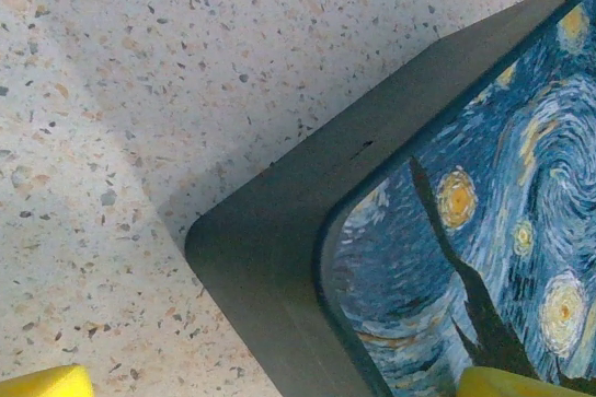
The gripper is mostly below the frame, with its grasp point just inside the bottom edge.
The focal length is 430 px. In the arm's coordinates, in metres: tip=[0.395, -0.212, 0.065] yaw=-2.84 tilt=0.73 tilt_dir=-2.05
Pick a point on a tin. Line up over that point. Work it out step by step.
Tin: at (277, 289)
Going straight down, the gripper lands at: (185, 341)
Offset right in the picture: about -0.002 m
Offset up in the picture: about 0.023 m
Picture right, in the arm's axes = (cos(yaw), sin(yaw)) = (cos(-2.84), sin(-2.84)) = (-0.955, -0.297)
Picture up, in the arm's axes = (-sin(yaw), cos(yaw)) = (0.297, -0.955)
Move = offset right * picture right + offset up * picture up = -0.002 * (-0.955, -0.297) + 0.023 * (0.297, -0.955) = (0.009, -0.021) m
Target = tip + move = (0.395, -0.212) + (0.009, -0.021) = (0.404, -0.233) m
Length of the move = sqrt(0.009^2 + (-0.021)^2) = 0.023 m
Lined up before moving (within 0.02 m)? 0.023 >= 0.02, so no
